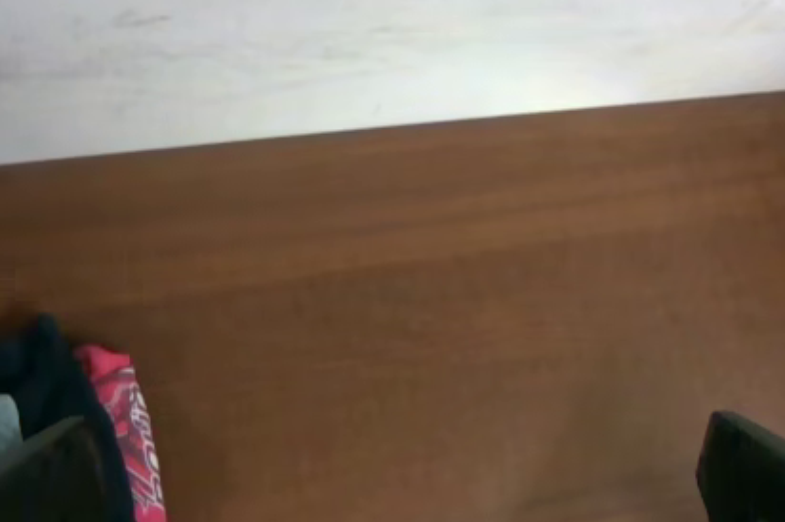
Operator: lateral delta fingertips to the cloth at column 109, row 364
[metres] Return JSON. Use signs: + is right.
Robot: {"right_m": -0.226}
Operator: Which side of the fingers is the dark garment at column 25, row 368 on, and how far over in metres? Return JSON. Use signs: + is right.
Robot: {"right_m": -0.273}
Operator: What is the projected distance from the fingertips to the cloth at column 109, row 364 along the approach direction in metres? Return JSON.
Robot: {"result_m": 0.305}
